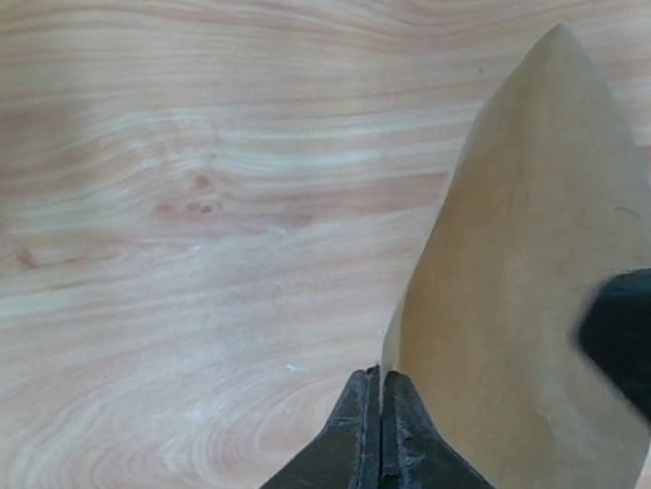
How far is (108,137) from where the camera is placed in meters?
0.311

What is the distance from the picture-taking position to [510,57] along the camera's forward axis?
12.08 inches

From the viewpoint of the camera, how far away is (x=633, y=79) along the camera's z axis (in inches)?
12.01

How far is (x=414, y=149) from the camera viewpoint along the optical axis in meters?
0.308

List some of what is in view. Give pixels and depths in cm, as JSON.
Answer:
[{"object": "coffee filter", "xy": [528, 296], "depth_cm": 14.3}]

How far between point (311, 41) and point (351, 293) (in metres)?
0.104

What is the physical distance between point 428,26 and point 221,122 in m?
0.093

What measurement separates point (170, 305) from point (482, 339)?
0.193 m

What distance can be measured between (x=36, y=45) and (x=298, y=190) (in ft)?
0.391

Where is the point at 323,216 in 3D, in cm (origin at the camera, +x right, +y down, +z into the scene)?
(0.0, -1.1, 30.9)

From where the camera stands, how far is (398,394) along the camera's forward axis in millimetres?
125

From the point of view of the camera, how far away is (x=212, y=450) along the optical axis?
0.309 m

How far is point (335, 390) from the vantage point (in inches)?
12.13

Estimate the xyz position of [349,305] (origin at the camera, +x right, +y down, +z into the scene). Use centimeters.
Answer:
(1.0, 2.6, 30.8)

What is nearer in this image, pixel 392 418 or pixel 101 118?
pixel 392 418

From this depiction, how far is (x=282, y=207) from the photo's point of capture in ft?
1.014

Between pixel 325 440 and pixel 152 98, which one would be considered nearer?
pixel 325 440

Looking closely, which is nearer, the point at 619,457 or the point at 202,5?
the point at 619,457
